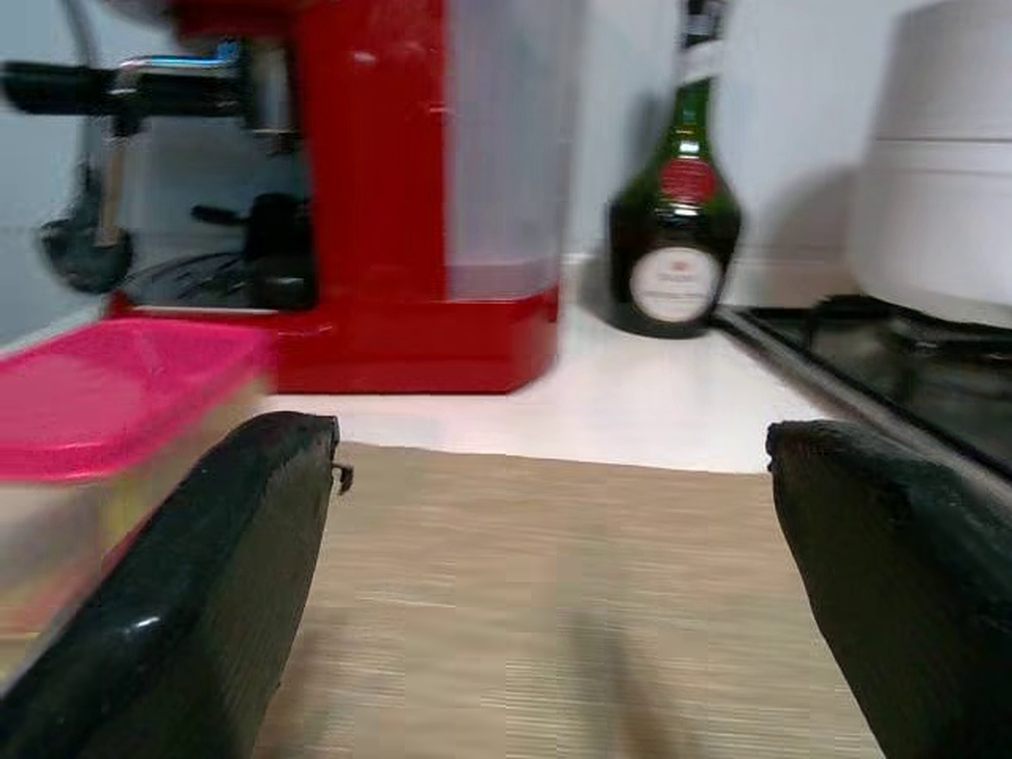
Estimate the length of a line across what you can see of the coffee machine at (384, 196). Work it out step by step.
True size ≈ 27.6 cm
Edge pixels: (79, 196), (566, 196)
Size in the image = 566 - 79 = 487 px
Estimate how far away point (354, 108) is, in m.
0.298
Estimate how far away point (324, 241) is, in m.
0.321
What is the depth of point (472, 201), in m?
0.319
